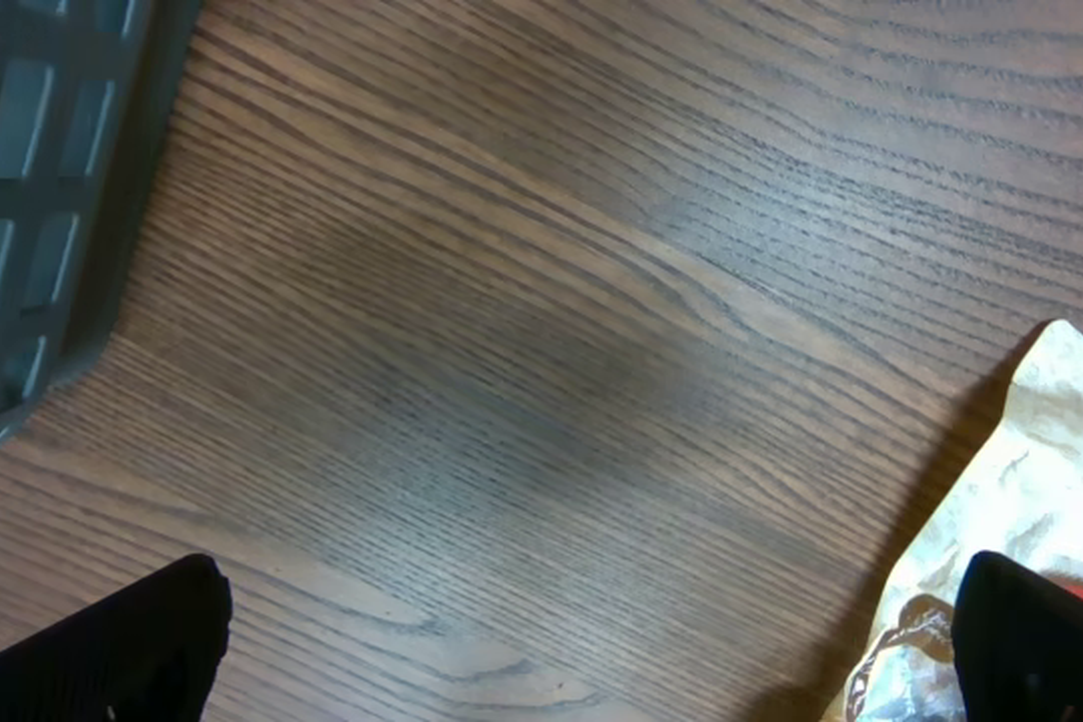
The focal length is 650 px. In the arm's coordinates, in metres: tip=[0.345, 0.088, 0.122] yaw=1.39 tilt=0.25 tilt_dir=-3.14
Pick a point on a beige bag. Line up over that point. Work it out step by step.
Beige bag: at (1077, 498)
Spot straight below the gripper: (586, 386)
Error right in the picture: about 0.147 m
Error up in the picture: about -0.024 m
Picture right, in the arm's axes = (cos(yaw), sin(yaw)) = (cos(1.39), sin(1.39)) = (0.180, 0.984)
Picture up, in the arm's axes = (-sin(yaw), cos(yaw)) = (-0.984, 0.180)
Move = error right * picture right + error up * picture up = 0.147 * (0.180, 0.984) + (-0.024) * (-0.984, 0.180) = (0.050, 0.140) m
Target = tip + move = (0.345, 0.088) + (0.050, 0.140) = (0.395, 0.228) m
Distance to move = sqrt(0.050^2 + 0.140^2) = 0.149 m
Lined up to begin with (within 0.02 m)? 0.149 >= 0.02, so no
